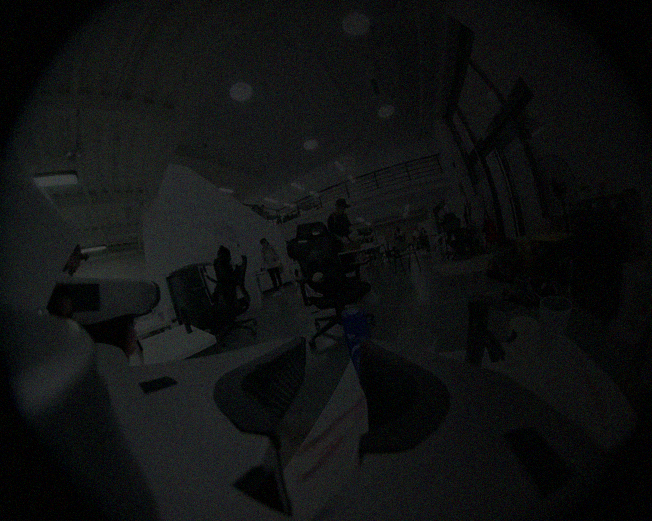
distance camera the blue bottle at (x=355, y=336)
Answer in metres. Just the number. 0.31
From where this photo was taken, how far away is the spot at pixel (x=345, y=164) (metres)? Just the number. 6.40
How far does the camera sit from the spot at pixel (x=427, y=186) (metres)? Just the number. 4.81
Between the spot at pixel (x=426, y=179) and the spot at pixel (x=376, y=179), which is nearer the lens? spot at pixel (x=426, y=179)
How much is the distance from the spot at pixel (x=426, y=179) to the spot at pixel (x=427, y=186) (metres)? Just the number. 0.27
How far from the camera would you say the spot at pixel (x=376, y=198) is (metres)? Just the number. 5.74
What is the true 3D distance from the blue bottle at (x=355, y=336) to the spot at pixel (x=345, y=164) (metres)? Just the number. 7.77
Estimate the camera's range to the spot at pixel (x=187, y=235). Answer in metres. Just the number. 2.27
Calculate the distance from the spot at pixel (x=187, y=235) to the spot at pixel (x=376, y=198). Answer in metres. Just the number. 6.04
